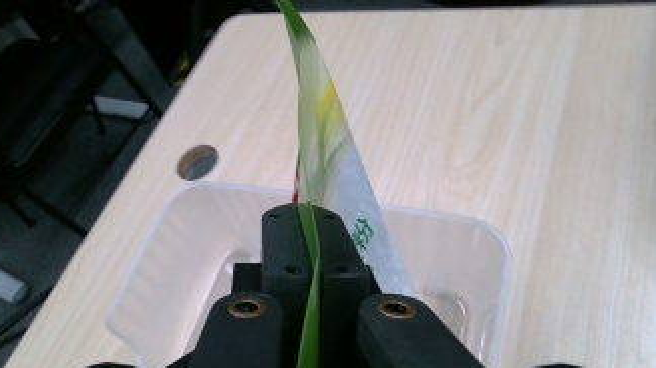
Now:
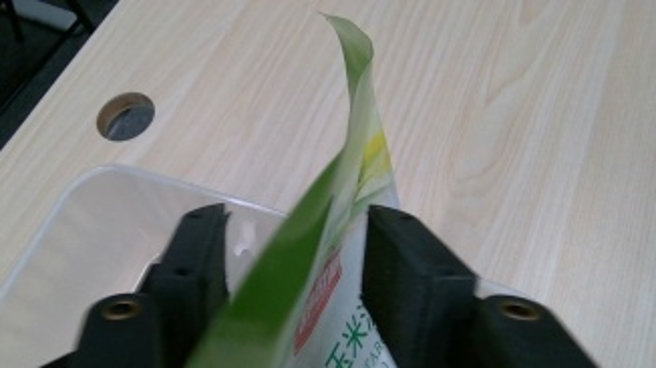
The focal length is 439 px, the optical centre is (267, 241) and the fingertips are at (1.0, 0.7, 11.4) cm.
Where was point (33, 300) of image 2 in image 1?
[145, 297]
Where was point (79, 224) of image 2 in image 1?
[172, 237]
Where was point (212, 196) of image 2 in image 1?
[280, 194]
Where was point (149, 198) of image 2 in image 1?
[223, 208]
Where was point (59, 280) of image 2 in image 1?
[159, 286]
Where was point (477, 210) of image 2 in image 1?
[471, 189]
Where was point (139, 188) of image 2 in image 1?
[215, 200]
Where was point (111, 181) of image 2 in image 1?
[196, 196]
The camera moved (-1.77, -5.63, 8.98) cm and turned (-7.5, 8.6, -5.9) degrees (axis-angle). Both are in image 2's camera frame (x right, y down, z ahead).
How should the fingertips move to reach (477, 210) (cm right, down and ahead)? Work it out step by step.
In image 1: (471, 189)
Lens distortion: small
Corrected for the turn = (471, 189) rotated by (7.5, -8.6, 5.9) degrees = (406, 152)
Disparity in x = 406 − 477 = -71 px
Pixels from centre = 406 − 267 = 139 px
Depth = (focal length × move right − pixels from centre × move ahead) ÷ disparity = (439 × (-1.77) − 139 × 8.98) ÷ (-71) = (-777.03 − 1248.22) ÷ (-71) = -2025.25 ÷ (-71) = 28.5 cm
Right of the camera = (x − centre x) × depth ÷ focal length = (477 − 267) × 28.5 ÷ 439 = 13.6 cm
Down from the camera = (y − centre y) × depth ÷ focal length = (210 − 241) × 28.5 ÷ 439 = -2.0 cm
From the fingertips = (right, down, depth) − fingertips = (13.6, -2.0, 28.5) − (1.0, 0.7, 11.4) = (12.6, -2.7, 17.1) cm
Would the fingertips close on that exact spot? no
